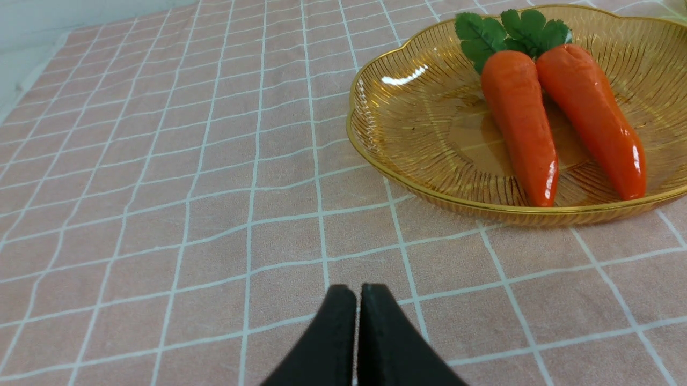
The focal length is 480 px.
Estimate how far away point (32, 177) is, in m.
0.43
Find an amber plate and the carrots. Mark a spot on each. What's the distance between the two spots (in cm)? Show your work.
Amber plate: at (408, 123), depth ≈ 37.6 cm
Carrots: at (517, 121), depth ≈ 31.3 cm
Offset in the image plane ≈ 6.2 cm
Depth offset = 37.6 - 31.3 = 6.3 cm
Straight-line distance = sqrt(offset in the image plane^2 + depth offset^2) = sqrt(6.2^2 + 6.3^2) = 8.8 cm
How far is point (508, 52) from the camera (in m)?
0.35
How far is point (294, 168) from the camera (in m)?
0.37
